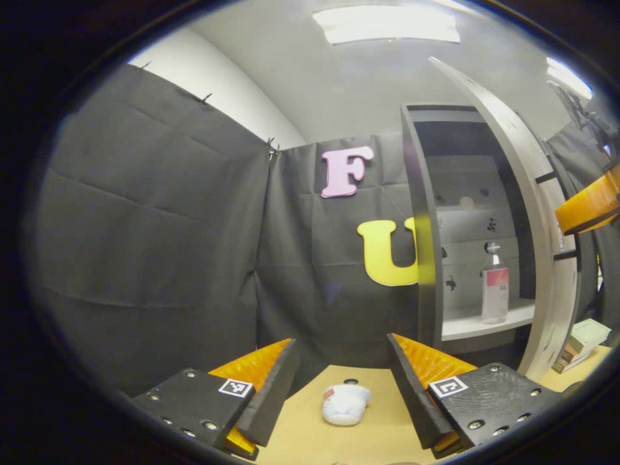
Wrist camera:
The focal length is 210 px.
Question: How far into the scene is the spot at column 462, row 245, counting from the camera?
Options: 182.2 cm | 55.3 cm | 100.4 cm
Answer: 55.3 cm

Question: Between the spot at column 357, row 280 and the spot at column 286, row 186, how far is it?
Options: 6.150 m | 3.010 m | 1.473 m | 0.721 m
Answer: 0.721 m

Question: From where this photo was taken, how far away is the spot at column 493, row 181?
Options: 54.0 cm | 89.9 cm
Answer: 54.0 cm

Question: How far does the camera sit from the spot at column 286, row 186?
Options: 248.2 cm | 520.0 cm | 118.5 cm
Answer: 118.5 cm

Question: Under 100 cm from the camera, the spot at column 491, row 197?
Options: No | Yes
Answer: Yes

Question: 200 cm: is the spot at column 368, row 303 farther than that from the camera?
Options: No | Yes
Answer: No

